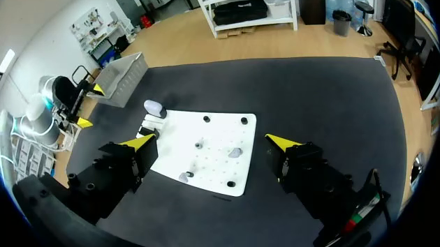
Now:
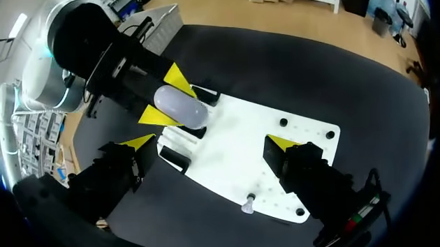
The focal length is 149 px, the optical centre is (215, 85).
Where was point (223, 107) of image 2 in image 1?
[171, 118]
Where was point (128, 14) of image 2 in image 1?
[107, 61]
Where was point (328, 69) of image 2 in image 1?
[247, 76]
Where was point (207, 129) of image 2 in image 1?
[161, 134]
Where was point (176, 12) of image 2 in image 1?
[142, 58]
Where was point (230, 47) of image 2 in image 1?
[178, 79]
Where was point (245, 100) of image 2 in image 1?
[185, 111]
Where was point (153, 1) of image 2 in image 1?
[129, 48]
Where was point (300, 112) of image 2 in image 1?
[222, 111]
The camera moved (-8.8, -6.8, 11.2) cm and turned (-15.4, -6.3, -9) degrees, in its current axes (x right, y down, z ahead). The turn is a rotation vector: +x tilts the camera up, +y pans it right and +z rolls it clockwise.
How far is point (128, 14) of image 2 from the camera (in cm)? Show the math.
In image 1: (107, 61)
Lens distortion: too large to triangulate
Depth by eye ≈ 277.5 cm
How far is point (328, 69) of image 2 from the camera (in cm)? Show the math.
In image 1: (247, 76)
Lens distortion: too large to triangulate
Depth by eye ≈ 21.9 cm
